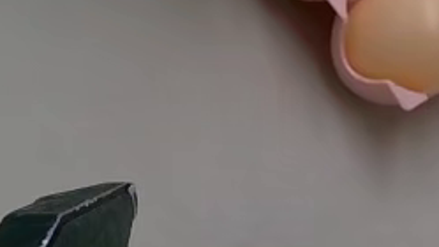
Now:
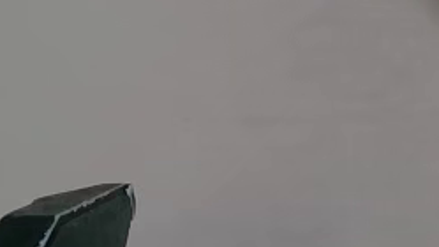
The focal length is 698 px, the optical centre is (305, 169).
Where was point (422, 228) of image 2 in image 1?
out of view
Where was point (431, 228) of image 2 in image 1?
out of view
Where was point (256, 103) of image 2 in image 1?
out of view
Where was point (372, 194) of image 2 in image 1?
out of view
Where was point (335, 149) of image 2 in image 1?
out of view
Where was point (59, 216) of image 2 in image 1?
on the gripper
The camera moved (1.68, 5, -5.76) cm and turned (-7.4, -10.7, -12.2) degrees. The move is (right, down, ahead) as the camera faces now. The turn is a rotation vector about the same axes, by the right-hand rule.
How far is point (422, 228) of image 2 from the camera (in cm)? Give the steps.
Match in image 1: out of view, so can't triangulate
Depth by eye ≈ 24.5 cm
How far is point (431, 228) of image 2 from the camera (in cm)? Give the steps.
Match in image 1: out of view, so can't triangulate
Depth by eye ≈ 24.6 cm
